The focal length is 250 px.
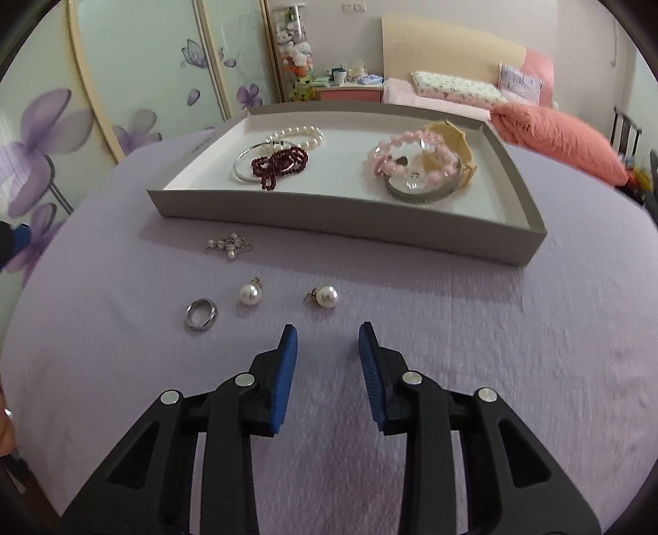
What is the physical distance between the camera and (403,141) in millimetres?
212

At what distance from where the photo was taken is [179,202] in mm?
185

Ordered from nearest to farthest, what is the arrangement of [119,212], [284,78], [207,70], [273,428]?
1. [273,428]
2. [119,212]
3. [207,70]
4. [284,78]

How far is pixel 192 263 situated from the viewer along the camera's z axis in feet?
0.556

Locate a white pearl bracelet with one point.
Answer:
(298, 134)

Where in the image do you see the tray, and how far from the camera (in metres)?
(329, 214), 0.155 metres

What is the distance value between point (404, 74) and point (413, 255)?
79.01 inches

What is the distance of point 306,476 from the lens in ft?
0.281

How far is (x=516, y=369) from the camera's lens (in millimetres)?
102

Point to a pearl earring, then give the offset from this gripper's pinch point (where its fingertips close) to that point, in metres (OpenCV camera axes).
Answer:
(327, 295), offset (-0.002, -0.021, 0.007)

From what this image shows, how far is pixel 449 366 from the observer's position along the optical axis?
0.365 ft

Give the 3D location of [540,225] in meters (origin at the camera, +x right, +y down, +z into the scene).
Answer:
(0.138, -0.027, 0.120)

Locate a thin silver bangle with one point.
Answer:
(247, 165)

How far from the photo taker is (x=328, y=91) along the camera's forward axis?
147.9cm

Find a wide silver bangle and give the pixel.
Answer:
[424, 194]

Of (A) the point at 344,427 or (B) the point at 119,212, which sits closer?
(A) the point at 344,427

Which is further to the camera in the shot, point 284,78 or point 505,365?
point 284,78

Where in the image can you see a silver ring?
[200,314]

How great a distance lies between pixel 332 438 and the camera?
9.7cm

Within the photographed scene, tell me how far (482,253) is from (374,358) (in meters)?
0.107

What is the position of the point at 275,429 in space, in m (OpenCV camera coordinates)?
(-0.016, 0.049, 0.064)

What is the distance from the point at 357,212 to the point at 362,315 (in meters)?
0.060

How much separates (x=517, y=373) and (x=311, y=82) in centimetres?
208.6
